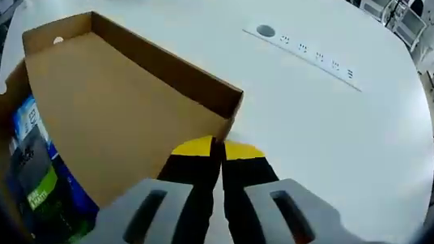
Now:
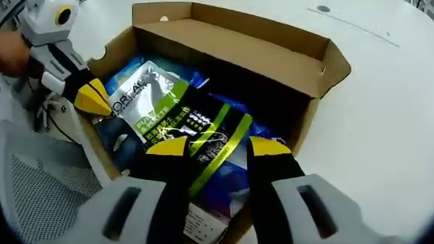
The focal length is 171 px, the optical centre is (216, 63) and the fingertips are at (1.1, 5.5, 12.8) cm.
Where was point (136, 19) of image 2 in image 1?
[28, 48]
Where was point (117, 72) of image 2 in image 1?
[20, 106]
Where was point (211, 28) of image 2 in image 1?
[104, 53]
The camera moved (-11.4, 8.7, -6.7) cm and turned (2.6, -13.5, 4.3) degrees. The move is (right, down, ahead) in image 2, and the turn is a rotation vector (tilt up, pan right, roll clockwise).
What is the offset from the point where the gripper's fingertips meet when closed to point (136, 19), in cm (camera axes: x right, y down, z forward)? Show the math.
Same point in image 1: (28, 48)
Lens distortion: too large to triangulate
Depth by eye ≈ 27.2 cm
Right of the camera ≈ -14.3 cm
Down from the camera ≈ -7.9 cm
Offset = (right, down, depth) − fingertips = (-14.3, -7.9, 27.2) − (1.1, 5.5, 12.8) = (-15.4, -13.4, 14.4) cm
Is that point where the fingertips would close? no
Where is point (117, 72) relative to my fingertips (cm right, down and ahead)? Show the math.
Same point in image 1: (20, 106)
Lens distortion: too large to triangulate
Depth by eye ≈ 26.7 cm
Right of the camera ≈ -17.6 cm
Down from the camera ≈ 1.6 cm
Offset = (right, down, depth) − fingertips = (-17.6, 1.6, 26.7) − (1.1, 5.5, 12.8) = (-18.7, -3.9, 13.9) cm
Is that point where the fingertips would close? no
